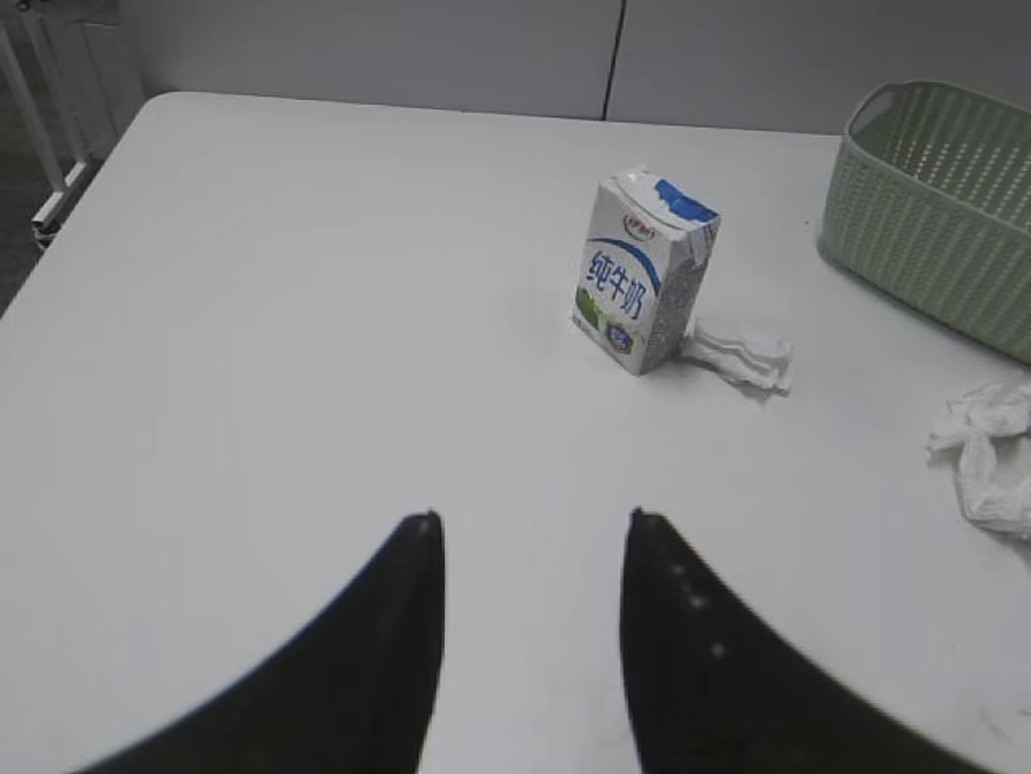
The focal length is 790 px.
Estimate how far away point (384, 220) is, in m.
0.582
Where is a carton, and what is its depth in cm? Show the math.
Location: (640, 274)
Edge pixels: (613, 357), (666, 182)
Span in the image = sqrt((666 - 613)^2 + (357 - 182)^2) = 183 px
True span: about 11.2 cm
Distance from the camera = focal length * true span / span in the image = 790 * 11.2 / 183 = 48.3 cm
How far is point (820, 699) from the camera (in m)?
0.072
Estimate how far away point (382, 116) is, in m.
0.682
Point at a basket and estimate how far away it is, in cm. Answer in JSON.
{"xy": [943, 210], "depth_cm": 49.1}
